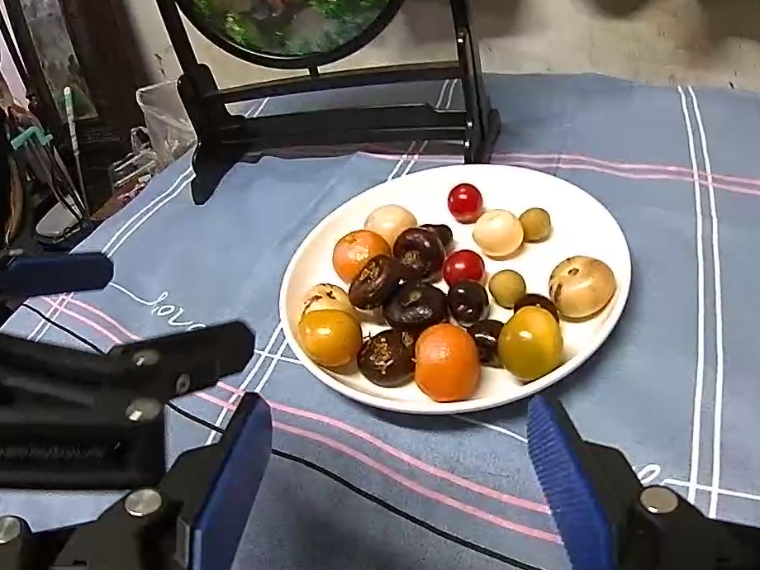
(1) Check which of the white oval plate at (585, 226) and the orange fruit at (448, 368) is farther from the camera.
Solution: The white oval plate
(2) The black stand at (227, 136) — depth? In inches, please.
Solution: 24.2 in
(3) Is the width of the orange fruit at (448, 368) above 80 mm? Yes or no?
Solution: No
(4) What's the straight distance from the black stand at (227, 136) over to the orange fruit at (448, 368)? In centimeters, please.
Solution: 47.6 cm
